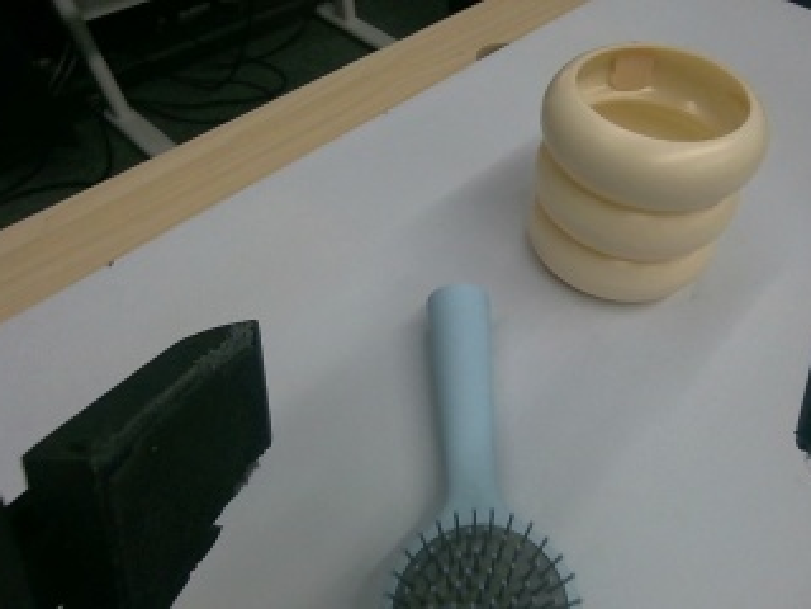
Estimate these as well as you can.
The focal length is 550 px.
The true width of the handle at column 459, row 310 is 2.4 centimeters.
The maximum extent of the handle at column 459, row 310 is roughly 10.2 centimeters.
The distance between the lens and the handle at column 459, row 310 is 26.3 centimeters.
